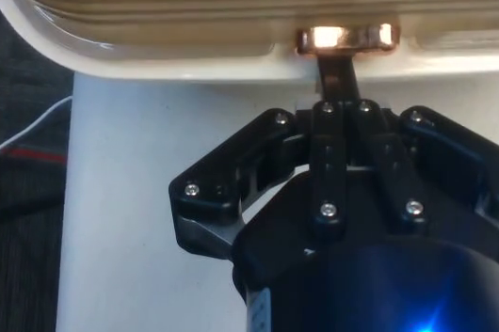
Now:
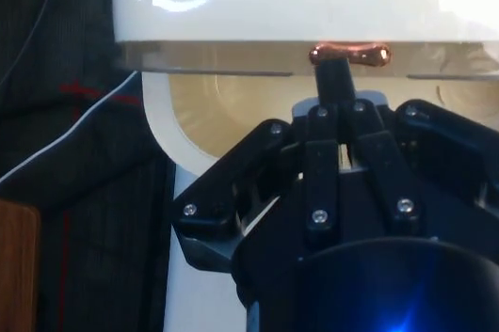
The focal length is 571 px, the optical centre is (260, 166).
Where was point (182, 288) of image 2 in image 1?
out of view
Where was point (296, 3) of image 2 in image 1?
out of view
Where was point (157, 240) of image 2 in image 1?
hidden
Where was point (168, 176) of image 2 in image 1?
hidden
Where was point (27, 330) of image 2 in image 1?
out of view
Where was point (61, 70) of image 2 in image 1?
out of view
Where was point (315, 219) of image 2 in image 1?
moved
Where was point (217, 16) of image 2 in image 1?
out of view
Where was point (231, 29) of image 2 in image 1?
out of view
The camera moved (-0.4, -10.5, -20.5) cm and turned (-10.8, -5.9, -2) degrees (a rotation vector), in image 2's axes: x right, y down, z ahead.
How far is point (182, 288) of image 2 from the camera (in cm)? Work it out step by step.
Match in image 1: out of view, so can't triangulate
Estimated depth ≈ 67.5 cm
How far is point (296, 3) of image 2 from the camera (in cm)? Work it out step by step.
Match in image 1: out of view, so can't triangulate
Estimated depth ≈ 30.7 cm
